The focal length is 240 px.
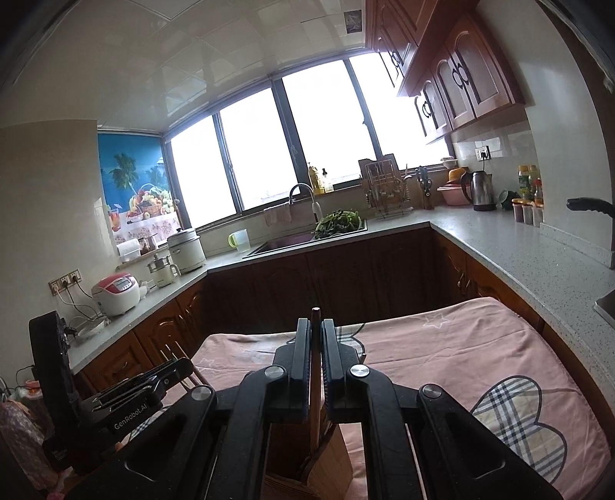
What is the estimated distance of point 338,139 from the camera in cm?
178.5

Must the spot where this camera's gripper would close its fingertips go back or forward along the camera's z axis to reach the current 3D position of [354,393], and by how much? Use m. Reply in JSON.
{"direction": "back", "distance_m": 0.058}

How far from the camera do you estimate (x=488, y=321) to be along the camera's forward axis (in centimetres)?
37.9

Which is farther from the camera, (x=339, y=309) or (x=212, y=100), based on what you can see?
(x=212, y=100)

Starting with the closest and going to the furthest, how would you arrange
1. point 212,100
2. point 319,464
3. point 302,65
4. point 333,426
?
point 319,464
point 333,426
point 302,65
point 212,100

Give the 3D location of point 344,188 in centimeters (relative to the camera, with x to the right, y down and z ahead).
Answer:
(23.8, -56.2, 170.2)

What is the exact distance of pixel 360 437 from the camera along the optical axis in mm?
262

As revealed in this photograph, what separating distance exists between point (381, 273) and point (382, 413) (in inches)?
50.49

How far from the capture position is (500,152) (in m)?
0.918

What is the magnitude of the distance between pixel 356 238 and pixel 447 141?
4.245 feet

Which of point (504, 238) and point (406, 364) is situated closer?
point (406, 364)

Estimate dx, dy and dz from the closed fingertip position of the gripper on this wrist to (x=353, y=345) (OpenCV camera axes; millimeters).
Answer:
(86, 137, 352)

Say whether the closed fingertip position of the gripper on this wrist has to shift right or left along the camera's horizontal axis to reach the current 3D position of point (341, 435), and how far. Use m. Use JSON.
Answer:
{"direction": "right", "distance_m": 0.026}

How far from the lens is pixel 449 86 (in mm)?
786

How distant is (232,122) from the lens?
74.41 inches

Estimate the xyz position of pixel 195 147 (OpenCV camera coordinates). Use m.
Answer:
(-1.208, -1.198, 2.020)

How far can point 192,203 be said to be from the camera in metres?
2.225

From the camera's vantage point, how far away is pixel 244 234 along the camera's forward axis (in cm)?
178.1

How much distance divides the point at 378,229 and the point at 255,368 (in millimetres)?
1006

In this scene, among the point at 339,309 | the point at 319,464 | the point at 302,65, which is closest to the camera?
the point at 319,464

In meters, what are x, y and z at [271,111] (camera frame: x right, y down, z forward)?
(-0.365, -1.371, 1.797)

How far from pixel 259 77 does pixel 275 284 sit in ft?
6.065

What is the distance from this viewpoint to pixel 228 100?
176.6cm

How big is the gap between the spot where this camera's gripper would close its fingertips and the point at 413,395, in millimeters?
72

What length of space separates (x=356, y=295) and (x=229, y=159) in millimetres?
1706

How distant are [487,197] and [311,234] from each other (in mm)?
1184

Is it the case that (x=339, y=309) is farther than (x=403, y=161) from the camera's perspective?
No
